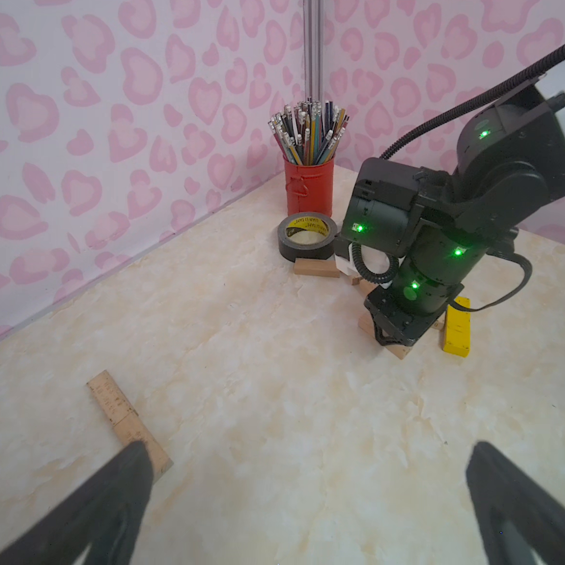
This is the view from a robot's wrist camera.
How far in front of the end effector tip, along its axis, is the plain wood block at (320, 268)? Answer in a sentence.
Measured along the approach axis, the fingertips are short of the plain wood block at (320, 268) by 40.6 centimetres.

Can you confirm the plain wood block at (320, 268) lies to the right of the end effector? Write 1 for yes and 0 for no.
1

